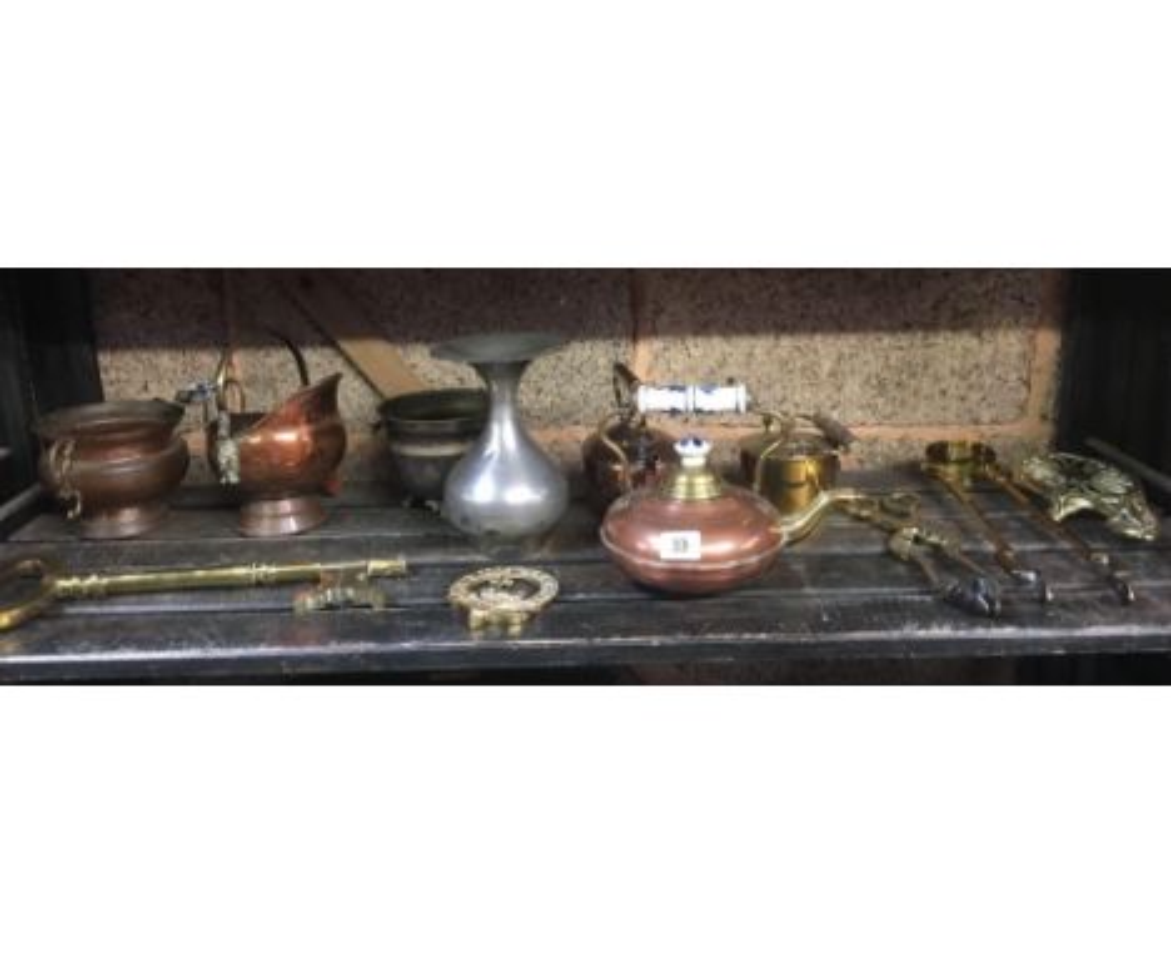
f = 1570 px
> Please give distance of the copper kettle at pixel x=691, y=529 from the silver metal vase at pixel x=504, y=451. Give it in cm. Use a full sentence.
The distance separating the copper kettle at pixel x=691, y=529 and the silver metal vase at pixel x=504, y=451 is roughly 27.3 centimeters.
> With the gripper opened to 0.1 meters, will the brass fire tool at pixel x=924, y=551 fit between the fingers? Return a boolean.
True
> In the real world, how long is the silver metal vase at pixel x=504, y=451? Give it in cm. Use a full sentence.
The length of the silver metal vase at pixel x=504, y=451 is about 26.1 centimeters.
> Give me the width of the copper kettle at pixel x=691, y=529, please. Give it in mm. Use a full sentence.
The breadth of the copper kettle at pixel x=691, y=529 is about 204 millimeters.
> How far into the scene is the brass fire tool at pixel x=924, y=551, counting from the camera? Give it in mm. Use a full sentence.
The camera is separated from the brass fire tool at pixel x=924, y=551 by 1881 millimeters.
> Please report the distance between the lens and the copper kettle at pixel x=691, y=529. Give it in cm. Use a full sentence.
The distance between the lens and the copper kettle at pixel x=691, y=529 is 174.6 centimeters.
